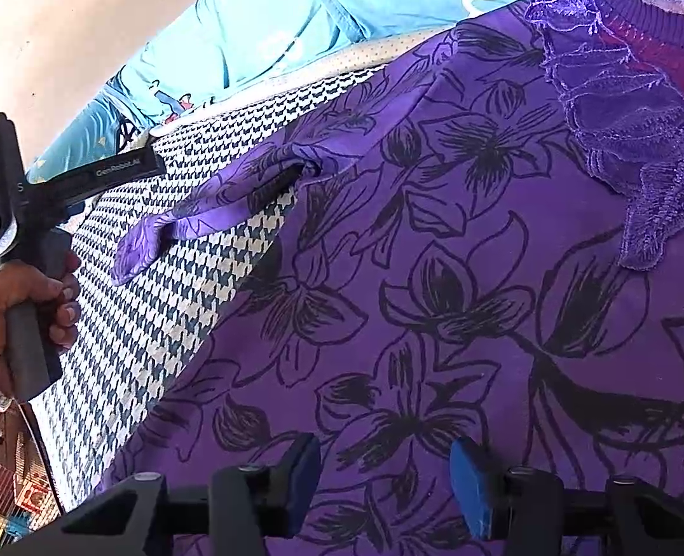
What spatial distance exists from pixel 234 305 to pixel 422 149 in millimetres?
153

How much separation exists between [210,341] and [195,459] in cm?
7.9

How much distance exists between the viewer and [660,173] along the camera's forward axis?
6.78 inches

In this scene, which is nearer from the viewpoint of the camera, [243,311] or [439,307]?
[439,307]

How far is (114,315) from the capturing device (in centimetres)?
46.9

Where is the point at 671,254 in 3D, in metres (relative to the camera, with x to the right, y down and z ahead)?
(0.126, -0.013, 0.151)

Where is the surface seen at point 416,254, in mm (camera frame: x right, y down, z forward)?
(37, -12, 239)

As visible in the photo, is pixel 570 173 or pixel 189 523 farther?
pixel 570 173

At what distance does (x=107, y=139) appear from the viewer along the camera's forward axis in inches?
36.87

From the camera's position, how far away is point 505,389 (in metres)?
0.17

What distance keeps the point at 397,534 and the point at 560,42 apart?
1.026ft

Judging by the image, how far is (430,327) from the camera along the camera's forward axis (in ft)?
0.67

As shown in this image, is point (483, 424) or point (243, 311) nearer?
point (483, 424)

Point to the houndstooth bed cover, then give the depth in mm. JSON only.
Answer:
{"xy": [170, 308], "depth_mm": 394}

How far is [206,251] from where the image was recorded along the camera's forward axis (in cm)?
41.6

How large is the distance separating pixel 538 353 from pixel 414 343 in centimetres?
5.8

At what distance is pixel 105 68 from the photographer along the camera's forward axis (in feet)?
4.09

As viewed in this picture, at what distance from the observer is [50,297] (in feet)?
0.92
